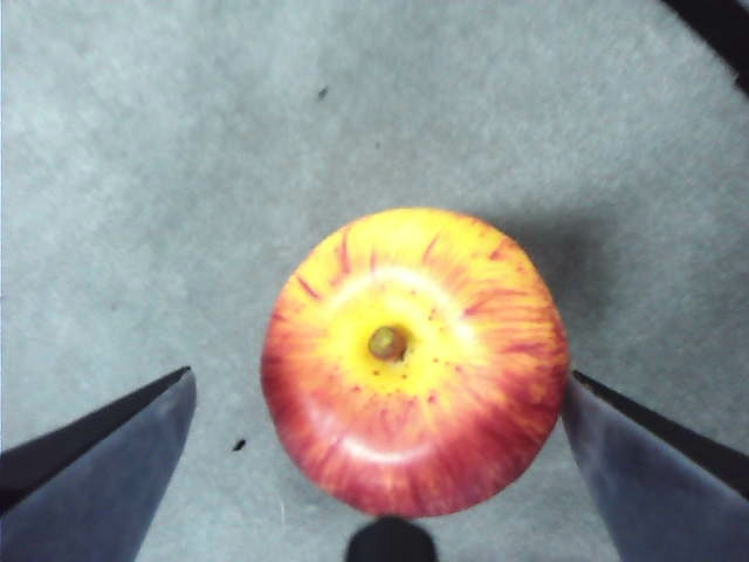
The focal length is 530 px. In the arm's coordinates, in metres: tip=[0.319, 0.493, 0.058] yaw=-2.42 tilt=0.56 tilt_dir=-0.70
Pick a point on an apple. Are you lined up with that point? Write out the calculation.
Apple: pixel (413, 361)
Where the gripper would land: (383, 381)
Offset right in the picture: about 0.008 m
Offset up in the picture: about 0.003 m
Picture right, in the arm's axes = (cos(yaw), sin(yaw)) = (cos(-2.42), sin(-2.42)) = (-0.751, -0.661)
Picture up, in the arm's axes = (-sin(yaw), cos(yaw)) = (0.661, -0.751)
Move = offset right * picture right + offset up * picture up = 0.008 * (-0.751, -0.661) + 0.003 * (0.661, -0.751) = (-0.004, -0.008) m
New position = tip + move = (0.319, 0.493) + (-0.004, -0.008) = (0.315, 0.485) m
Length of the move = sqrt((-0.004)^2 + (-0.008)^2) = 0.009 m
Lined up (within 0.02 m)? 0.009 < 0.02, so yes
